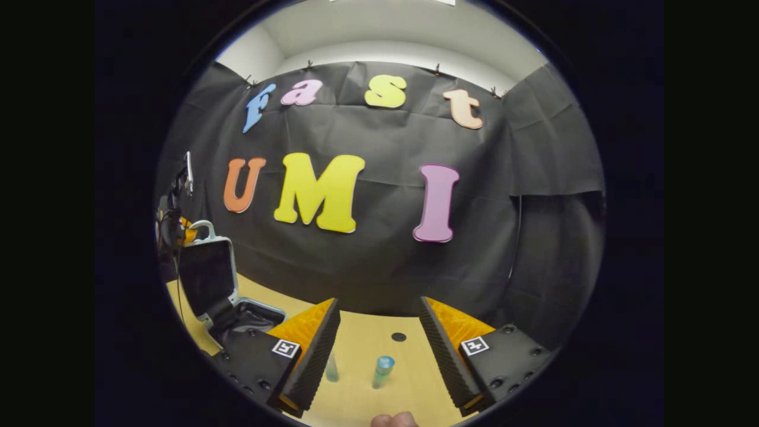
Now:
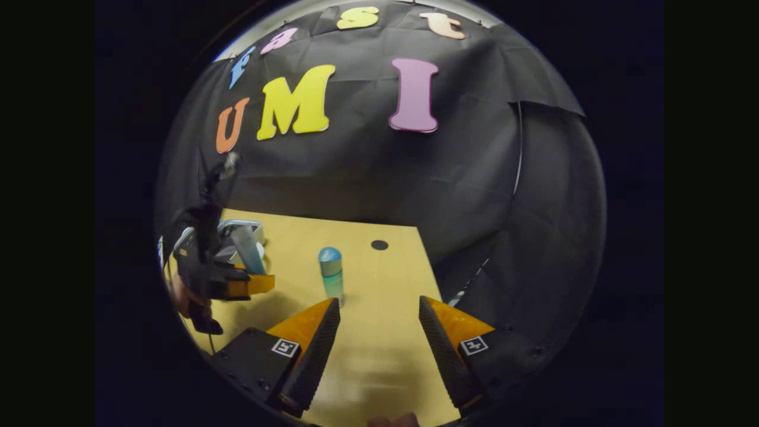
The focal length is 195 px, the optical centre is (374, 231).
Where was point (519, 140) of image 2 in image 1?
[517, 232]
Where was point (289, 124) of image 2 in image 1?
[313, 216]
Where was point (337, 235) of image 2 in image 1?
[358, 327]
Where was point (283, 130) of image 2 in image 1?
[305, 220]
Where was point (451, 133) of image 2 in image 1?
[462, 238]
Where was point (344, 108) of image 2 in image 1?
[371, 214]
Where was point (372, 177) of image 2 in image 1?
[390, 278]
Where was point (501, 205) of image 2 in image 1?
[499, 292]
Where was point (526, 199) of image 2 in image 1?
[521, 284]
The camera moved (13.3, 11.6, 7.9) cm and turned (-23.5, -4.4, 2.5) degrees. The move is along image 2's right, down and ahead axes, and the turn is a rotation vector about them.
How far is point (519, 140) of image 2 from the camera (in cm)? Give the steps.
In image 1: (517, 232)
Lens distortion: too large to triangulate
Depth ≈ 56.3 cm
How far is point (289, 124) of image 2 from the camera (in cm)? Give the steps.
In image 1: (313, 216)
Lens distortion: too large to triangulate
Depth ≈ 59.7 cm
